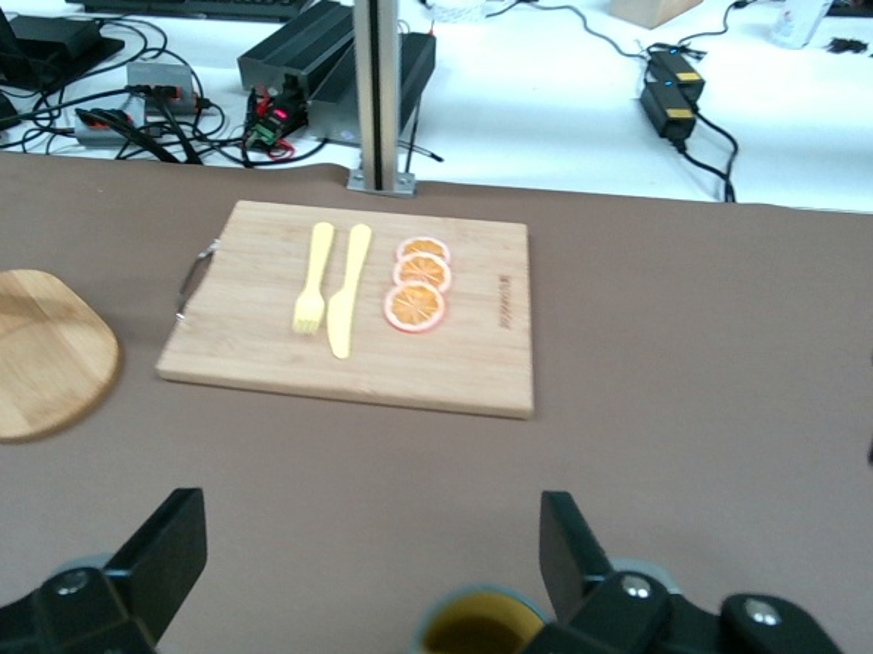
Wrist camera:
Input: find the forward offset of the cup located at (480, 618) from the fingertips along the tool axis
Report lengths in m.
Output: Approximately 0.133m.
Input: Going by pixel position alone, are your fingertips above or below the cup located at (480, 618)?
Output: Above.
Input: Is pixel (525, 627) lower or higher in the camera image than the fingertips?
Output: Lower.
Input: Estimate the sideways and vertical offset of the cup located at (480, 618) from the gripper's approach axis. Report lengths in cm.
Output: 4.9cm right, 11.8cm down.
